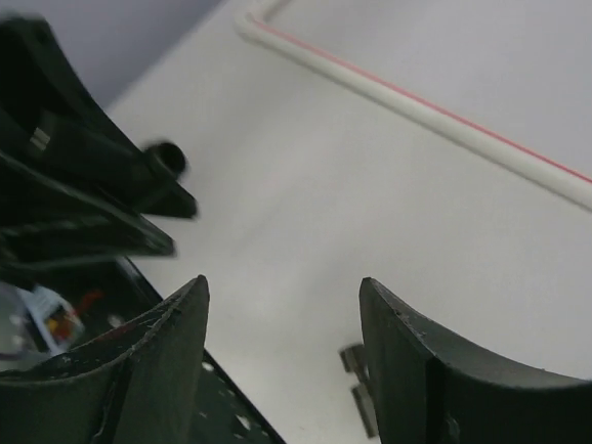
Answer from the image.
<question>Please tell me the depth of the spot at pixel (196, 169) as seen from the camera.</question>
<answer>around 50.9 cm</answer>
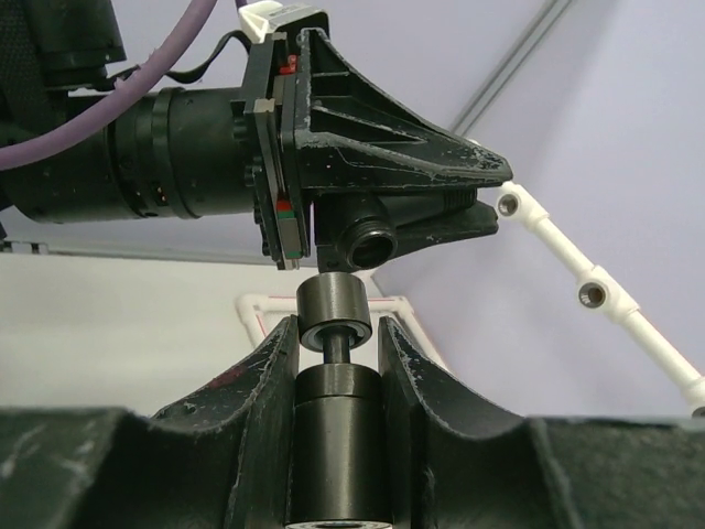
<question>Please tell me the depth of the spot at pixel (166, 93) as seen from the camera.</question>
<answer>around 17.6 cm</answer>
